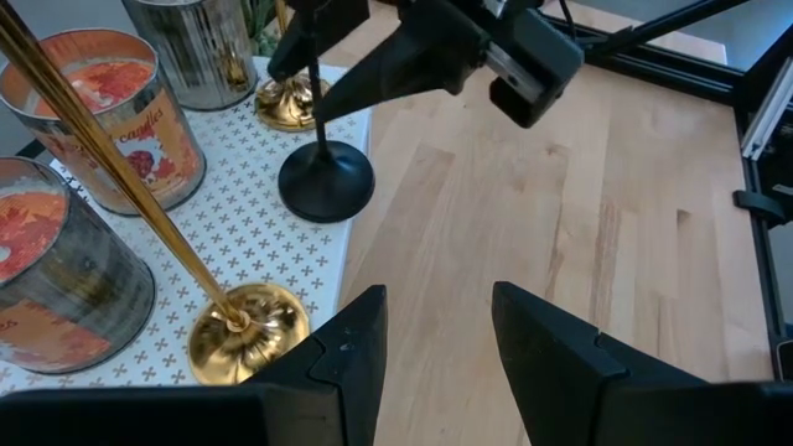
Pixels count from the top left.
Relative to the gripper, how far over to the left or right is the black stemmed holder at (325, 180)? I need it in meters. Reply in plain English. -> Approximately 0.062 m left.
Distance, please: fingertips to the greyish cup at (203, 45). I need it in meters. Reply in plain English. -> Looks like 0.270 m.
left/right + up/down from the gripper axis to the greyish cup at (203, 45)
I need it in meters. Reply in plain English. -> The gripper should go 0.149 m left and 0.080 m up.
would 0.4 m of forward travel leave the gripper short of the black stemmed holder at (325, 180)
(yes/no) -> No.
